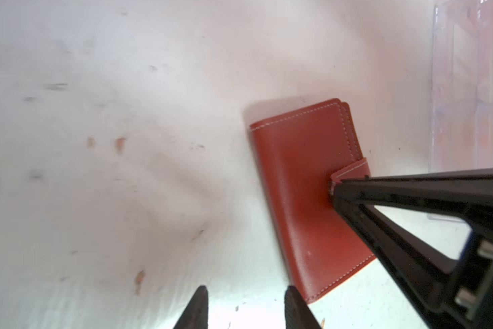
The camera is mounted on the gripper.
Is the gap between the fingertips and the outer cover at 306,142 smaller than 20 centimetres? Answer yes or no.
yes
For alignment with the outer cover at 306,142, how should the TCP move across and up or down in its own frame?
right by 3.9 centimetres; up by 3.9 centimetres
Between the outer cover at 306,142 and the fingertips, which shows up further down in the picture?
the fingertips
